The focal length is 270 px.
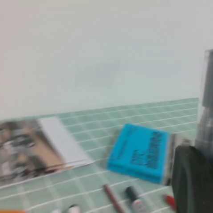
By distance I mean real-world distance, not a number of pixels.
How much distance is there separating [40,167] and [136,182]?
0.585ft

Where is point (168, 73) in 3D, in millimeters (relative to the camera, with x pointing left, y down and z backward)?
(-194, -102, -845)

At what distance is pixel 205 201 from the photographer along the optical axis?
0.07 m

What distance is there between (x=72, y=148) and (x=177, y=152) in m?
0.47

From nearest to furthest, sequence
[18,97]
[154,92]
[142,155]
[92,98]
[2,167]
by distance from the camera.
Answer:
1. [2,167]
2. [142,155]
3. [18,97]
4. [92,98]
5. [154,92]

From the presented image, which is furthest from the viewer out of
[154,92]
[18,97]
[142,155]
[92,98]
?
[154,92]

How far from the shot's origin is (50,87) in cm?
67.8

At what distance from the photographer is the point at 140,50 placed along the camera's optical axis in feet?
2.48

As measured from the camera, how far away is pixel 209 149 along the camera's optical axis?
10.5 cm

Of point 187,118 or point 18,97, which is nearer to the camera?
point 18,97

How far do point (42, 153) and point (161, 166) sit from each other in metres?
0.23

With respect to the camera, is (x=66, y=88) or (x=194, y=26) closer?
(x=66, y=88)

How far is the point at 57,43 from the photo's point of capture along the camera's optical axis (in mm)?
633

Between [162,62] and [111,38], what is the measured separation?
197mm

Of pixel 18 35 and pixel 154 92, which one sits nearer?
pixel 18 35

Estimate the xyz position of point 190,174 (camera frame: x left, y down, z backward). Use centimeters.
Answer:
(-2.8, 2.2, -8.9)

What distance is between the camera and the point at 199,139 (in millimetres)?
107

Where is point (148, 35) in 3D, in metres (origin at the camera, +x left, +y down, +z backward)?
(-0.113, -0.195, -0.743)

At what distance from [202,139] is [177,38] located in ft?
2.42

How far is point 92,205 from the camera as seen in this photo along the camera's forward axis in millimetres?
432

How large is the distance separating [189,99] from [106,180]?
0.57 metres

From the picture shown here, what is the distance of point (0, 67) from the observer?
0.60 metres

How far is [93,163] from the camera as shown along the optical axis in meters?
0.54
